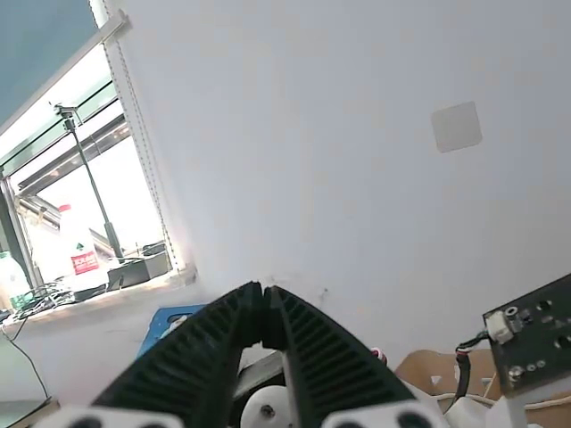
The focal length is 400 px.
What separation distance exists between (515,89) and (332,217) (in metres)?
0.309

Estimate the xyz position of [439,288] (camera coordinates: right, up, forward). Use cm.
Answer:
(21.6, -11.0, 59.9)

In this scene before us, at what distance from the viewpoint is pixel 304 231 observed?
69.0cm

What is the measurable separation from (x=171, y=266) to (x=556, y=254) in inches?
27.35

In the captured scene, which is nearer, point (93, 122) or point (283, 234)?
point (283, 234)

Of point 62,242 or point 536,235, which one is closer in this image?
point 536,235

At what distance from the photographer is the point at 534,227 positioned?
0.527 m

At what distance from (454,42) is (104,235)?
0.959 m

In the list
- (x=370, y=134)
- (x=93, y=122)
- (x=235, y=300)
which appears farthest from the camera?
(x=93, y=122)

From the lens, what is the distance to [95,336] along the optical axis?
105.4 cm

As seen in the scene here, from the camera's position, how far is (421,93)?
558 millimetres

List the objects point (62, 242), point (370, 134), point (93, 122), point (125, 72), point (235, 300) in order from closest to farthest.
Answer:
1. point (235, 300)
2. point (370, 134)
3. point (125, 72)
4. point (93, 122)
5. point (62, 242)

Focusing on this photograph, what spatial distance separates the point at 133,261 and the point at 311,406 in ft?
3.326

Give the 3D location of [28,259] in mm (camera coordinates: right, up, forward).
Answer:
(-889, -149, 1348)

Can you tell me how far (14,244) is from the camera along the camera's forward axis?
54.11 inches

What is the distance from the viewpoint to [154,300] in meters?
0.910

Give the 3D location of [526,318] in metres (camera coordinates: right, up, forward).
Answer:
(0.074, -0.033, 0.129)

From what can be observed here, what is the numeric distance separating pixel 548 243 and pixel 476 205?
0.321 feet

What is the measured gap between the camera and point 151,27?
0.766 meters

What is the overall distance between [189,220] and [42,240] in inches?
30.28

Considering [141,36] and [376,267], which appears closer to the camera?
[376,267]

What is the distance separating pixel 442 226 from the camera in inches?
22.89

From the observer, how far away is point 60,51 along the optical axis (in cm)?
99.5
